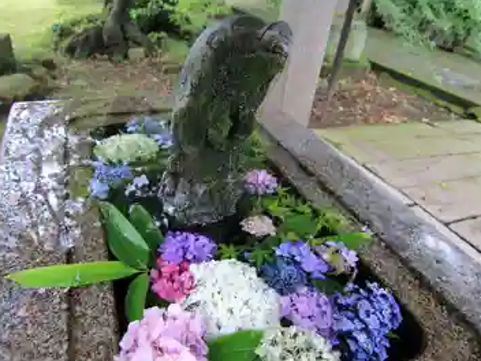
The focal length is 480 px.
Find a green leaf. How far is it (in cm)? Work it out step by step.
Pixel: (71, 275)
Edges: (7, 276), (135, 270)
Span in the image = sqrt((135 - 7)^2 + (276 - 270)^2) = 128 px
Physical span ≈ 19.9 cm
Depth = focal length * physical span / span in the image = 480 * 19.9 / 128 = 74.6 cm
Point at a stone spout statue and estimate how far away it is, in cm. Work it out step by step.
Pixel: (219, 115)
Edges: (183, 224), (249, 17)
Span in the image = sqrt((249 - 183)^2 + (224 - 17)^2) = 217 px
Physical span ≈ 36.4 cm
Depth = focal length * physical span / span in the image = 480 * 36.4 / 217 = 80.5 cm
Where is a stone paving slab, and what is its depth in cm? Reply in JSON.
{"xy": [442, 168], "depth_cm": 185.3}
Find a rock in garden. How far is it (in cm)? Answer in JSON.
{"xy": [14, 88], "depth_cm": 215.6}
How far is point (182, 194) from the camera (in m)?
0.926
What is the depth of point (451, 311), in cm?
77.5
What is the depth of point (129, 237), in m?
0.835
